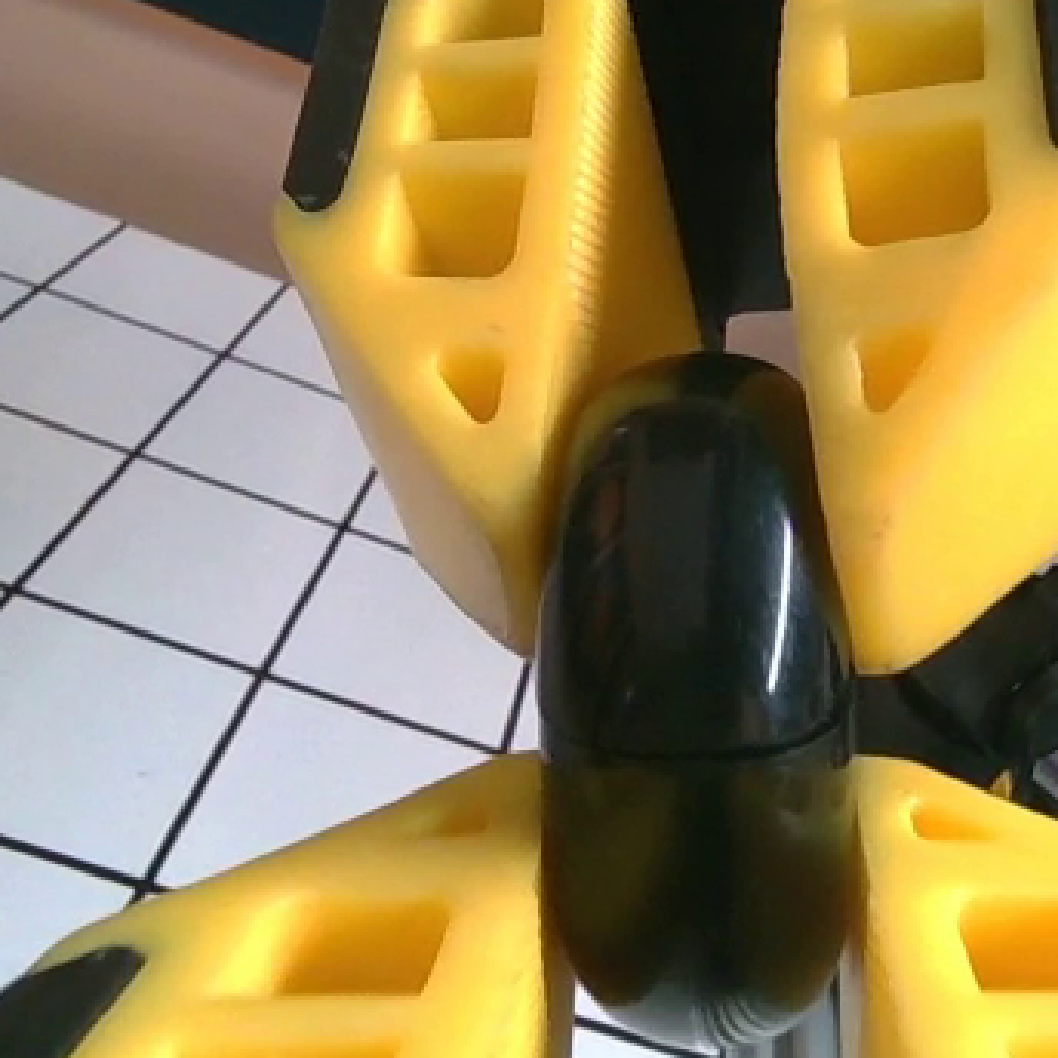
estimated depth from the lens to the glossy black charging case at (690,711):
70 mm
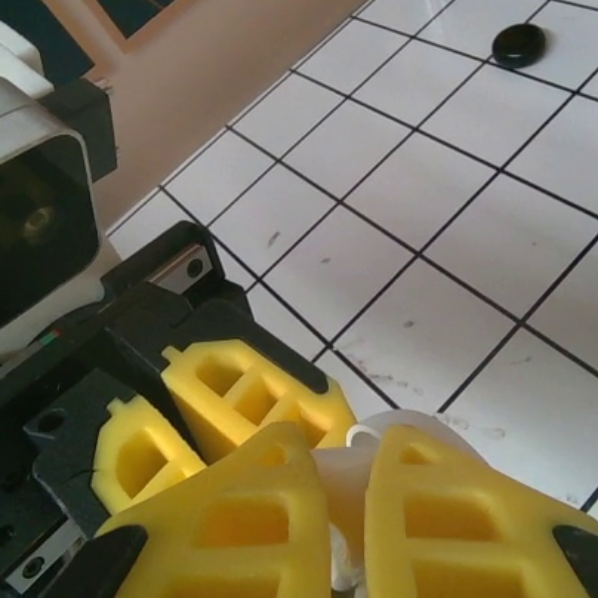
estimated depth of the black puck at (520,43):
537 mm
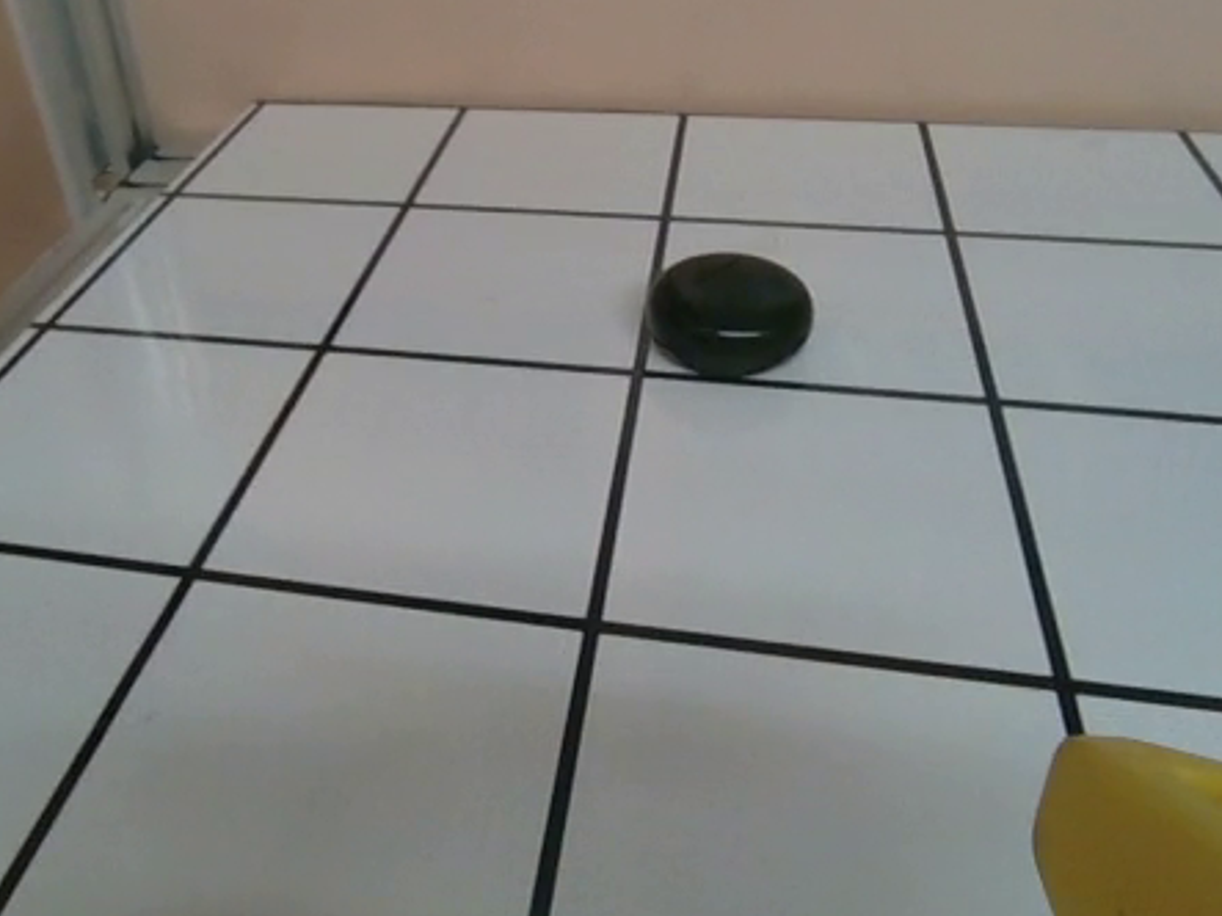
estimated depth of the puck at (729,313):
322 mm
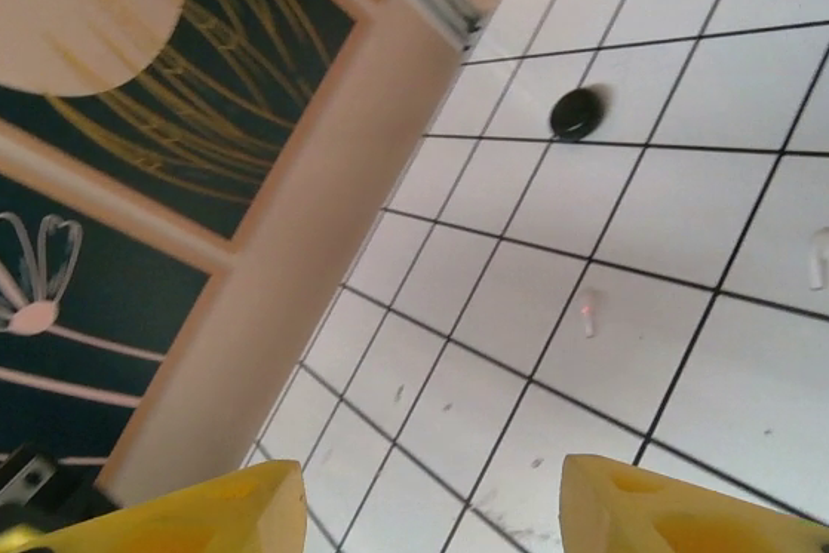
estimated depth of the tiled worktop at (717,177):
395 mm
